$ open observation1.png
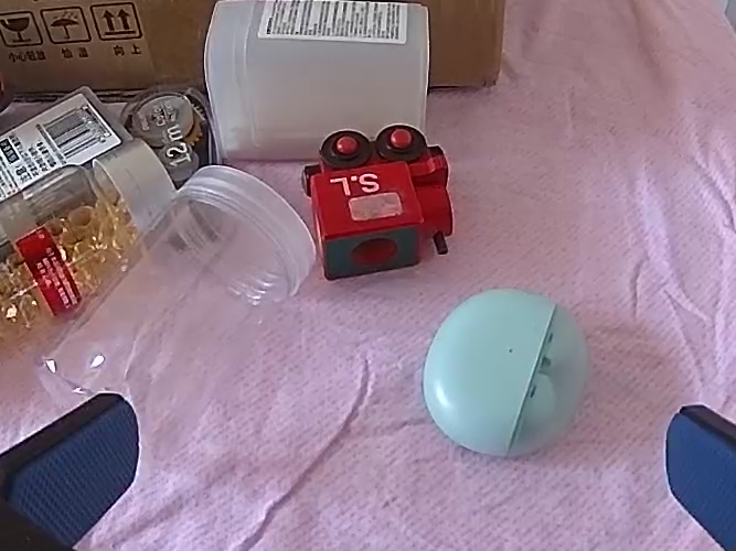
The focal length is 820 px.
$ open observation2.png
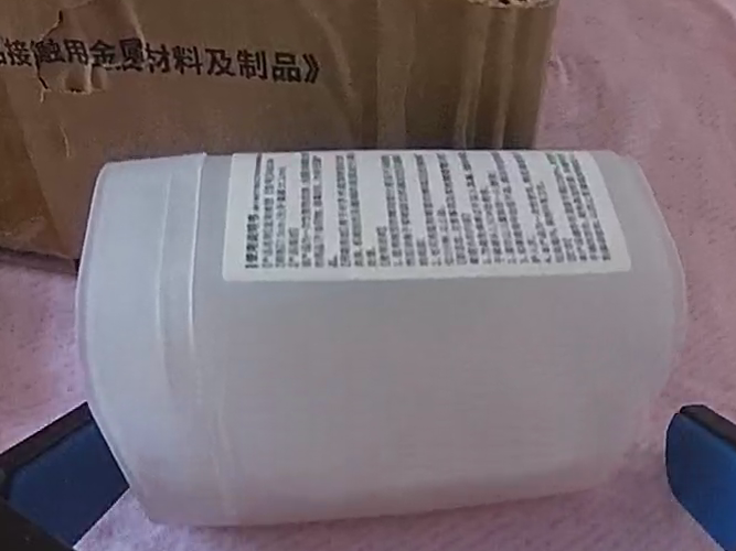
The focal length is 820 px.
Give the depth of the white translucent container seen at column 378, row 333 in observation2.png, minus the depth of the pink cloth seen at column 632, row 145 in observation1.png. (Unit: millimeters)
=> -243
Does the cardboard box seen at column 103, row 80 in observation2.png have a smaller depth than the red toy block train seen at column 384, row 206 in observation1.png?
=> Yes.
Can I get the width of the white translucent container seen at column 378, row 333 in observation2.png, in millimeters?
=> 56
